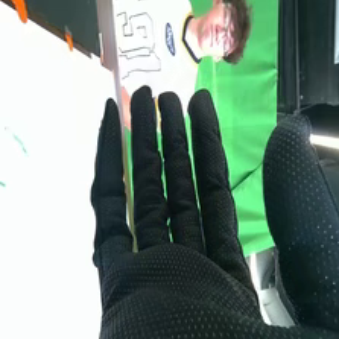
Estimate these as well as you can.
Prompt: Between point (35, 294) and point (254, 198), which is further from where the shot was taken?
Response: point (254, 198)

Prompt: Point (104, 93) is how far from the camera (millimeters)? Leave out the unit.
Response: 377

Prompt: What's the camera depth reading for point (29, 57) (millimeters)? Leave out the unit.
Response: 175

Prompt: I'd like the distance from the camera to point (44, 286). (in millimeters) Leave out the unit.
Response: 176

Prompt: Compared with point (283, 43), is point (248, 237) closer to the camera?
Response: Yes

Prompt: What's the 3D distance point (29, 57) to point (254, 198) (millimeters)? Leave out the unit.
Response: 1586

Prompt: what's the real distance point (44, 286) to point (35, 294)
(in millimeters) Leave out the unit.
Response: 11

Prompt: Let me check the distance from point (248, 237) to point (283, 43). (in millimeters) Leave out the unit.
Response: 2044

